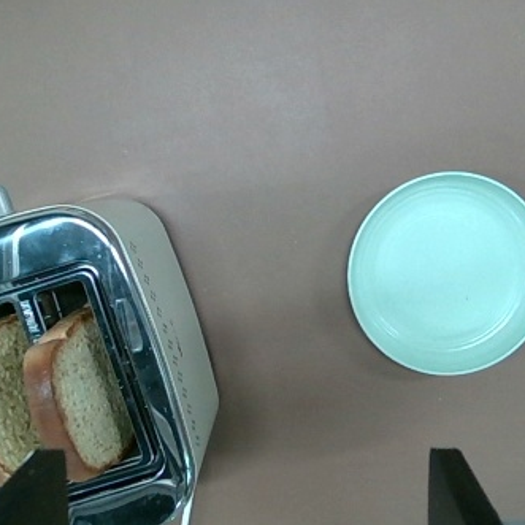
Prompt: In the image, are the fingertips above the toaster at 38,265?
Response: no

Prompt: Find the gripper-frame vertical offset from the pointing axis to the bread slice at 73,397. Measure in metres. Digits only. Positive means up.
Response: -0.071

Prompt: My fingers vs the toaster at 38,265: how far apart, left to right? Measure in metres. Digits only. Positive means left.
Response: +0.164

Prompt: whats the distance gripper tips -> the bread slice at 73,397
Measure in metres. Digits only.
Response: 0.283

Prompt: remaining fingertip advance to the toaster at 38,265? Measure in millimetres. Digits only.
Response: 264

